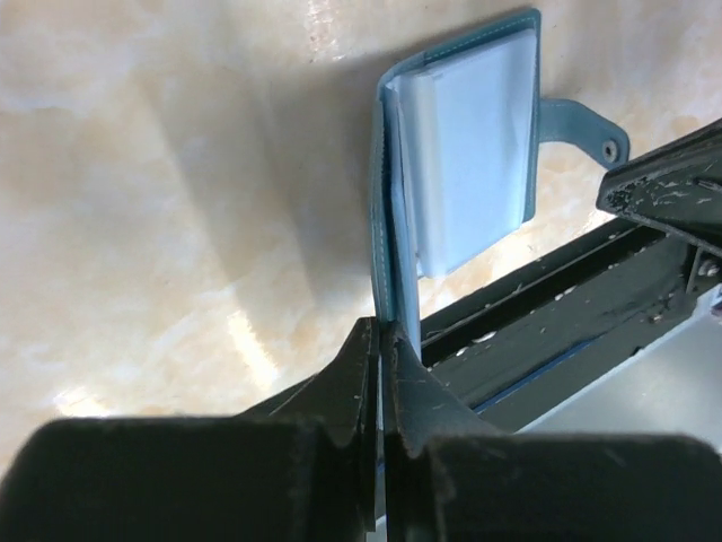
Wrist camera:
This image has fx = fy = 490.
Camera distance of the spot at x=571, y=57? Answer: About 8.6 in.
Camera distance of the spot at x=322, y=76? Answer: About 6.8 in.
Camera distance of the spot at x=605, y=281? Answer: About 12.8 in.
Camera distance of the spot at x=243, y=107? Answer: About 6.5 in.
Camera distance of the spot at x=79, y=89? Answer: About 5.6 in.
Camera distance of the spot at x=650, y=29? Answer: About 9.1 in.
